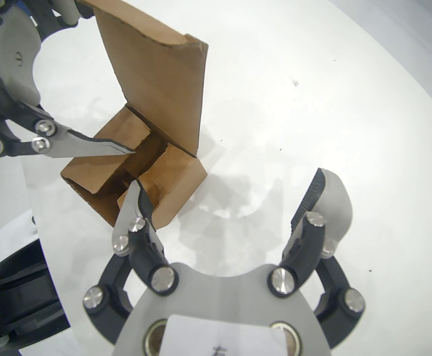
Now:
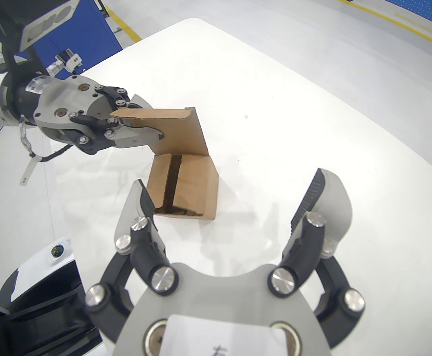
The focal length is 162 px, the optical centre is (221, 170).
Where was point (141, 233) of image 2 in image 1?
on the gripper
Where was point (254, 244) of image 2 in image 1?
hidden
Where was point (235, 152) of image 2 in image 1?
[277, 136]
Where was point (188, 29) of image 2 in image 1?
out of view
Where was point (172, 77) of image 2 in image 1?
[188, 8]
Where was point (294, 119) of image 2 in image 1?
[362, 99]
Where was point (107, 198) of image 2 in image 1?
hidden
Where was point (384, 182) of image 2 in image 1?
out of view
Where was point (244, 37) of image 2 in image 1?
out of view
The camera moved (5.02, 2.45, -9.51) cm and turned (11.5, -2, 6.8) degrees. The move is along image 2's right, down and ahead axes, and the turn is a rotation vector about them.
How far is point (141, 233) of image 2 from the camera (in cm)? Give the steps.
In image 1: it moves with the camera, so can't triangulate
Estimated depth ≈ 7.4 cm
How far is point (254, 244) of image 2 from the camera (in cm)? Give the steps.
In image 1: hidden, so can't triangulate
Estimated depth ≈ 24.2 cm
